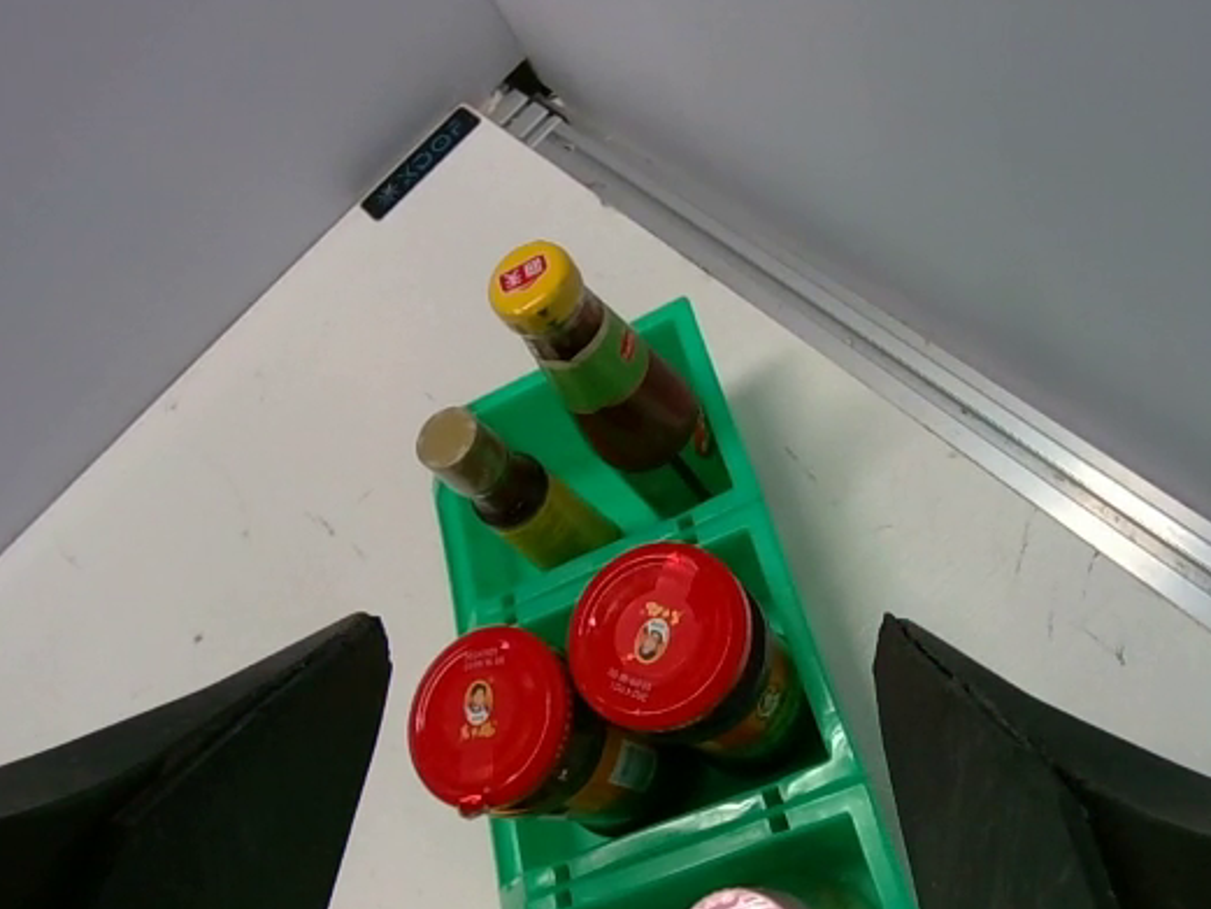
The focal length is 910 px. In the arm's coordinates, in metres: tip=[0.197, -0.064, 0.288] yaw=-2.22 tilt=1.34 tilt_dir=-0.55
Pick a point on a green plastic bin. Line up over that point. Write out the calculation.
Green plastic bin: pixel (591, 903)
Spot straight below the gripper: (870, 810)
Gap right in the image ≈ -0.109 m
Gap up in the image ≈ -0.029 m
Image right, in the arm's axes = (cos(yaw), sin(yaw)) = (cos(-2.22), sin(-2.22)) = (-0.605, -0.797)
Image up, in the arm's axes = (-sin(yaw), cos(yaw)) = (0.797, -0.605)
Move = gap right × image right + gap up × image up = -0.109 × (-0.605, -0.797) + (-0.029) × (0.797, -0.605) = (0.043, 0.104) m
Target = tip + move = (0.197, -0.064) + (0.043, 0.104) = (0.240, 0.040) m
Distance to move = √(0.043² + 0.104²) = 0.113 m
Lined up before moving (within 0.02 m)? 0.113 ≥ 0.02, so no
